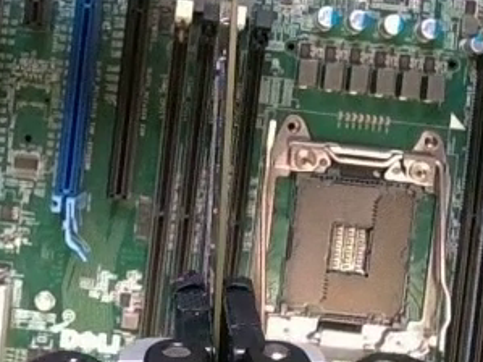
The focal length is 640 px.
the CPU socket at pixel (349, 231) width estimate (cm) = 7.8
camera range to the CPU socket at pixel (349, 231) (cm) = 25.7
